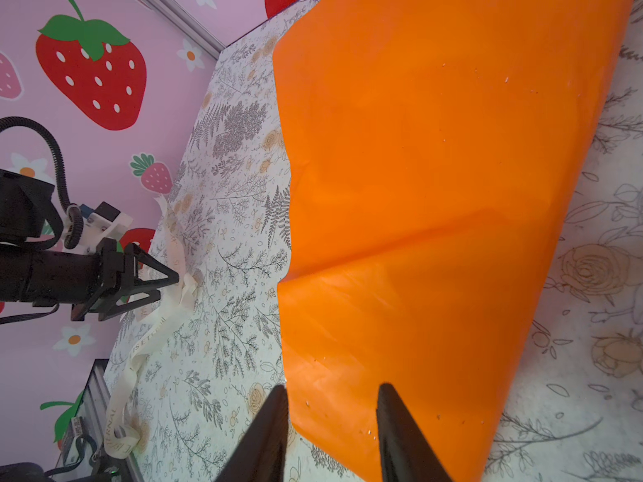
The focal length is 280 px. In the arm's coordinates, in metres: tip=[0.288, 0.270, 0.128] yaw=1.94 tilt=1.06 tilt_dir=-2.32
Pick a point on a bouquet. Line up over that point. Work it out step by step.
Bouquet: at (435, 216)
Spot straight below the gripper: (410, 394)
Error right in the image ≈ 0.030 m
Error up in the image ≈ 0.083 m
Image right, in the arm's axes = (cos(yaw), sin(yaw)) = (cos(1.94), sin(1.94)) = (-0.361, 0.933)
Image up, in the arm's axes = (-sin(yaw), cos(yaw)) = (-0.933, -0.361)
Move = error right · image right + error up · image up = 0.030 · (-0.361, 0.933) + 0.083 · (-0.933, -0.361) = (-0.088, -0.002) m
New position = tip + move = (0.288, 0.270) + (-0.088, -0.002) = (0.200, 0.268) m
Distance to move = √((-0.088)² + (-0.002)²) = 0.088 m
Lined up before moving (within 0.02 m)? 0.088 ≥ 0.02, so no
